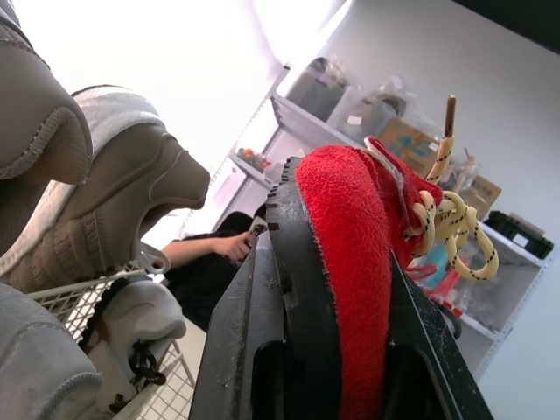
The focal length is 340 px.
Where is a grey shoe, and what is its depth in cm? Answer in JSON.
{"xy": [84, 231], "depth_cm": 22.5}
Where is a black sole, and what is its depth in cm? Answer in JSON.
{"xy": [319, 327], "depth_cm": 5.7}
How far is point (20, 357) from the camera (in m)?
0.10
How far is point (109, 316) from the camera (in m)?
0.24
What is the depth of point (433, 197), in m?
0.11
